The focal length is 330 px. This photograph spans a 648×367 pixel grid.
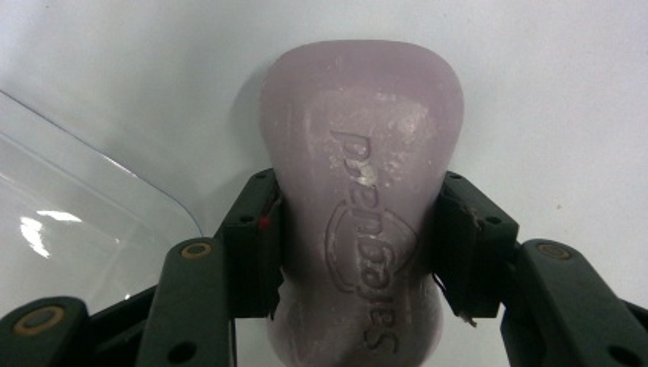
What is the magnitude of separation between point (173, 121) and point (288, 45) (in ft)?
0.14

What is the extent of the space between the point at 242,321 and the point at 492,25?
12.3cm

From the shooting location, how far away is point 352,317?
7.2 cm

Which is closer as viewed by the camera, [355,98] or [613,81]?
[355,98]

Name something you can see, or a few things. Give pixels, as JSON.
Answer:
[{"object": "clear plastic lid", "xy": [75, 230]}]

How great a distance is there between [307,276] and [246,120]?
0.05 metres

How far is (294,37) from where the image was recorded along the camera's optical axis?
3.82 inches

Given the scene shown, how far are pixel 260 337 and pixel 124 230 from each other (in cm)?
5.9

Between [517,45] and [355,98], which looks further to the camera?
[517,45]

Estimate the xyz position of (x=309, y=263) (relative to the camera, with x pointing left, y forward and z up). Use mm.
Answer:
(3, 73, -18)

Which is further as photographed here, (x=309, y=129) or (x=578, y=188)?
(x=578, y=188)

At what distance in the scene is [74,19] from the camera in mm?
94

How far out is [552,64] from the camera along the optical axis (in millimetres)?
101

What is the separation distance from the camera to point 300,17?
0.314 feet

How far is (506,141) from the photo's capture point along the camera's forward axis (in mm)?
106

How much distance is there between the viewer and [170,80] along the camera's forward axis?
0.10 meters

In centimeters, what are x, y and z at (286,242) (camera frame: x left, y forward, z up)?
(0.9, 8.0, -1.4)

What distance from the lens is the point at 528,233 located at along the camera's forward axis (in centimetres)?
11.3
